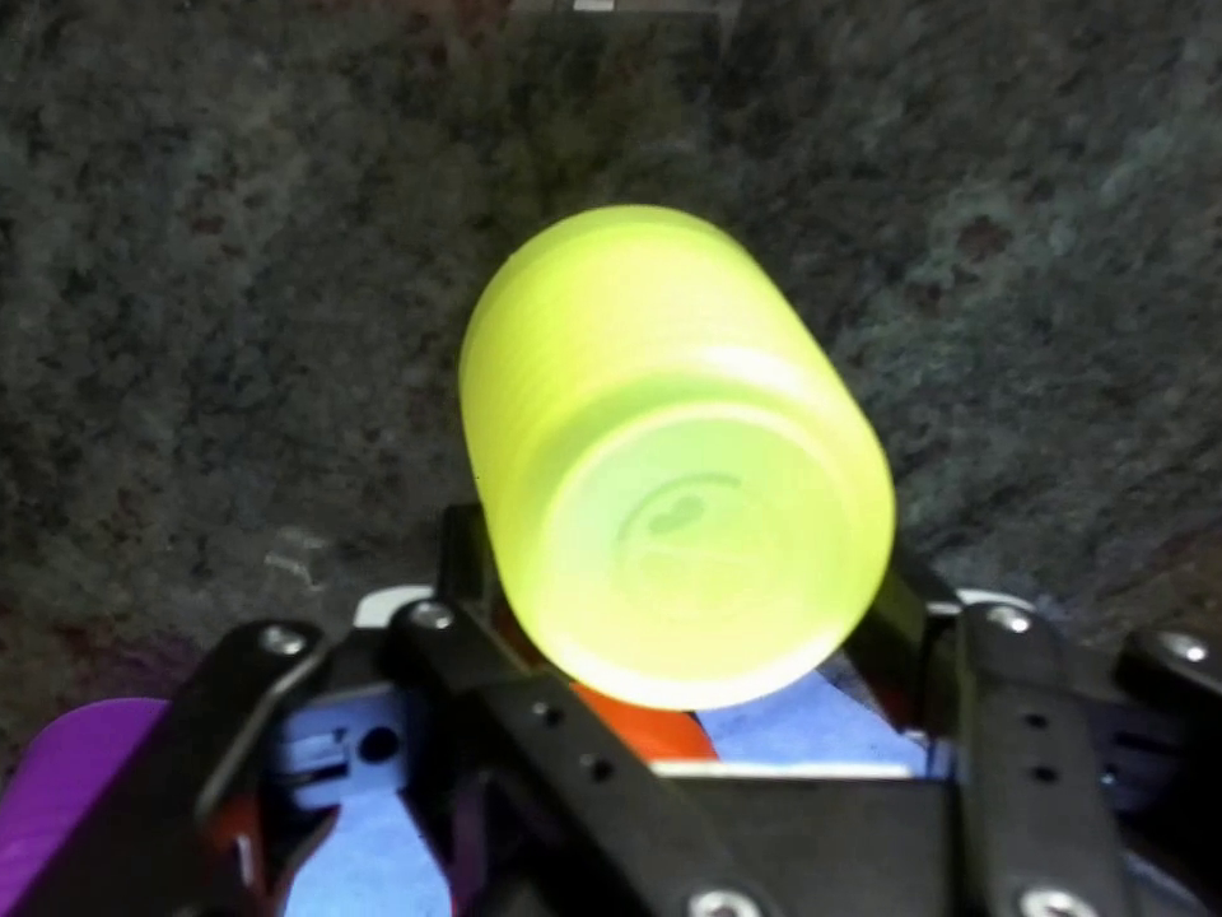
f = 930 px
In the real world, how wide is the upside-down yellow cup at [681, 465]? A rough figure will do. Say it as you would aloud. Two inches.
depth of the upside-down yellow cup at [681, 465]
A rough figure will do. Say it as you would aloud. Five inches.
